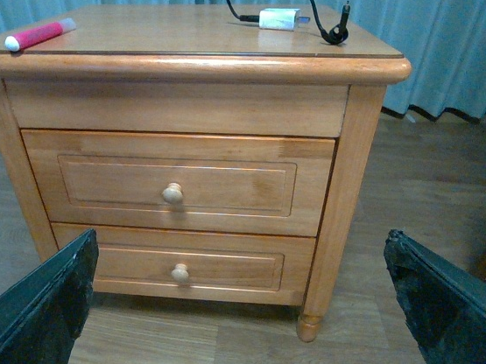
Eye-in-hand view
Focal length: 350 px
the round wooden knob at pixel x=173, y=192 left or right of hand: Left.
